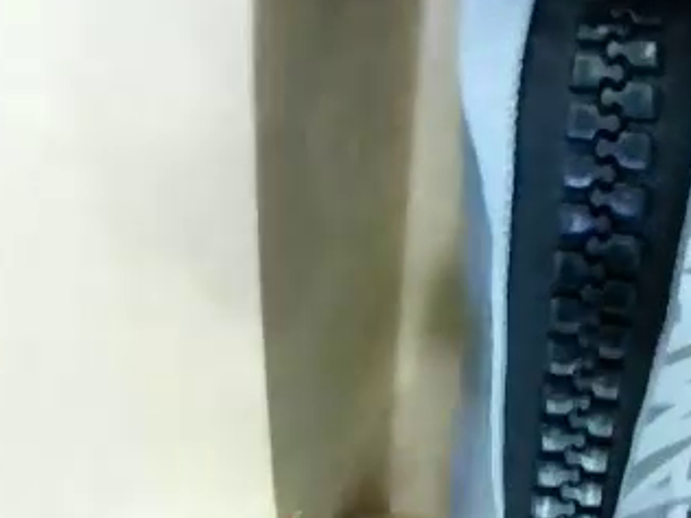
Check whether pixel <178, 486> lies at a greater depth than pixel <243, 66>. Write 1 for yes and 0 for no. 1
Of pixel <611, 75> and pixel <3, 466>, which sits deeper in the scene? It's pixel <3, 466>.
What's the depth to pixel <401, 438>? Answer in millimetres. 271 millimeters.
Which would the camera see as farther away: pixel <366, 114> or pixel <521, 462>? I'd go with pixel <366, 114>.
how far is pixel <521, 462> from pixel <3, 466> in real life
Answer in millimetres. ~176 millimeters
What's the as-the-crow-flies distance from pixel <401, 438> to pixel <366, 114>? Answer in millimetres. 125 millimeters
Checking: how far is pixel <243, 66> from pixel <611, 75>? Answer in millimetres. roughly 65 millimeters
